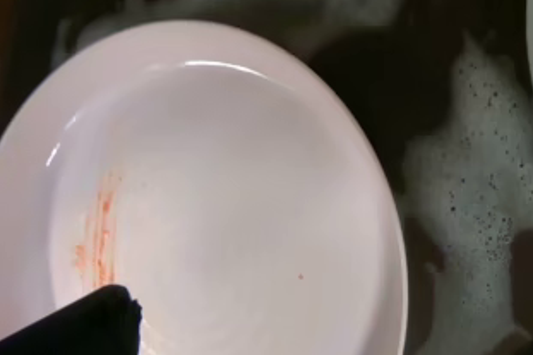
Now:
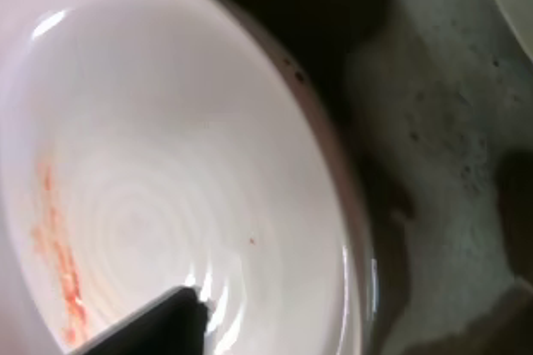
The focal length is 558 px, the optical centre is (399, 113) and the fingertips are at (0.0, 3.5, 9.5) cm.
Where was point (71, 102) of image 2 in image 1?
[148, 138]
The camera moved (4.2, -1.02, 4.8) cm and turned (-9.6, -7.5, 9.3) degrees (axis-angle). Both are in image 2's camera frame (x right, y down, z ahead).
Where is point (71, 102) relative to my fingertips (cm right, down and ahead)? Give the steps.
Match in image 1: (148, 138)
Lens distortion: small
With the camera's turn undone = (148, 138) rotated by (9.6, 7.5, -9.3) degrees = (231, 78)
Parallax in x = 231 - 71 = 160 px
Pixels from centre = 231 - 399 = -168 px
Depth = (focal length · move right - pixels from centre · move ahead) / parallax = (558 · 4.2 - (-168) · 4.8) / 160 = (2343.6 - (-806.4)) / 160 = 3150 / 160 = 19.7 cm
Right of the camera = (x - centre x) · depth / focal length = (71 - 399) · 19.7 / 558 = -11.6 cm
Down from the camera = (y - centre y) · depth / focal length = (102 - 113) · 19.7 / 558 = -0.4 cm
From the fingertips = (right, down, depth) - fingertips = (-11.6, -0.4, 19.7) - (0.0, 3.5, 9.5) = (-11.6, -3.9, 10.2) cm
If I closed now, would that point be between the fingertips? no
